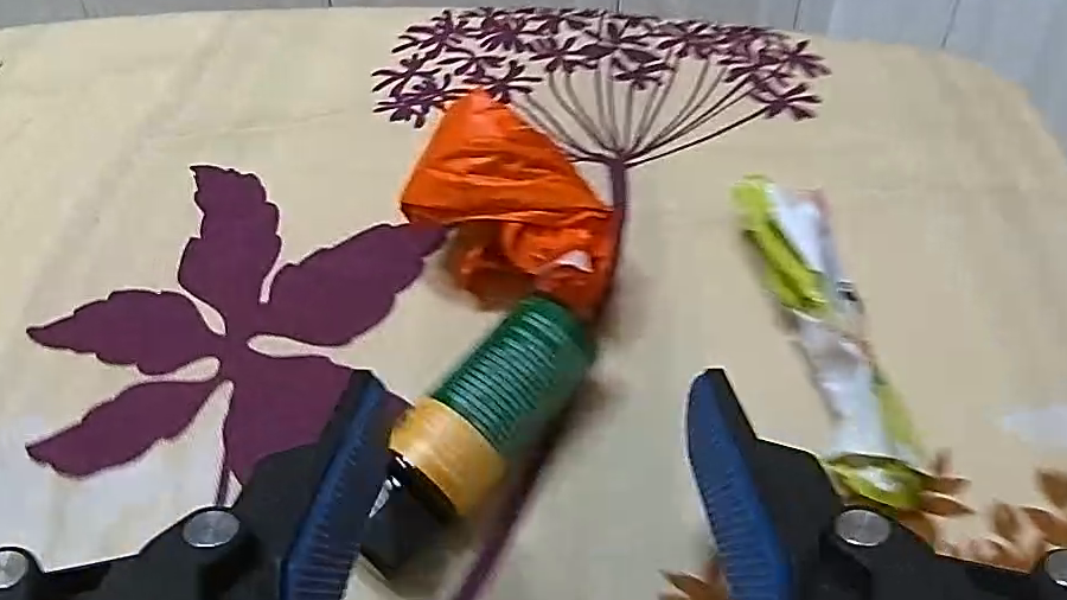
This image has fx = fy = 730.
Does the orange bag measure less than 2 centimeters from side to side?
no

How much does the orange bag measure along its longest side, in centimetres?
5.9 centimeters

Estimate how far from the lens the orange bag is. I need it in centimetres.
17.3 centimeters

